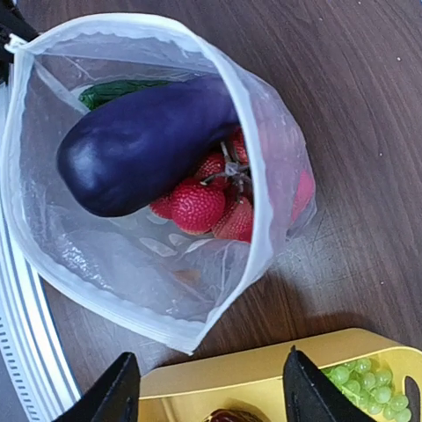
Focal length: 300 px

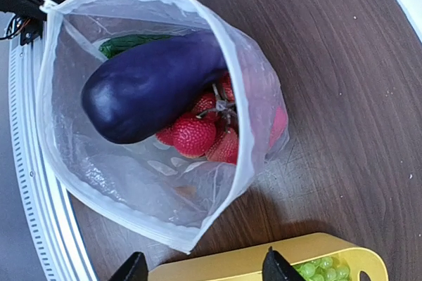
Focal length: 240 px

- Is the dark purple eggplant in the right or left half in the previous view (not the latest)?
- Left.
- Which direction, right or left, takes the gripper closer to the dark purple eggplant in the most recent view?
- Left.
